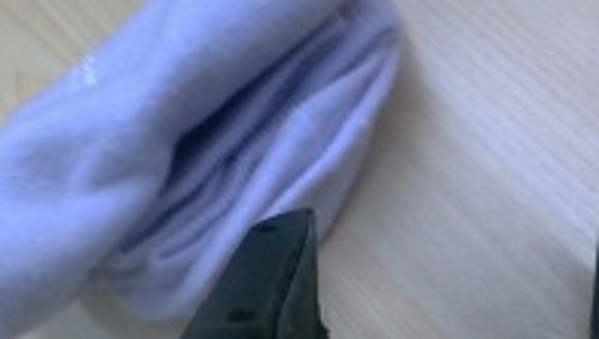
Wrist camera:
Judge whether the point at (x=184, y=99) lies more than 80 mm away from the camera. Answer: yep
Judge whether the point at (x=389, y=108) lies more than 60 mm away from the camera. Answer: yep
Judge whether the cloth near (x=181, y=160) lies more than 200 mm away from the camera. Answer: nope
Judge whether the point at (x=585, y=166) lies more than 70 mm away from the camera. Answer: yep
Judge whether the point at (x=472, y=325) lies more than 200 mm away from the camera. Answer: nope
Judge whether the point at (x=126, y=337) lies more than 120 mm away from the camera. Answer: yep
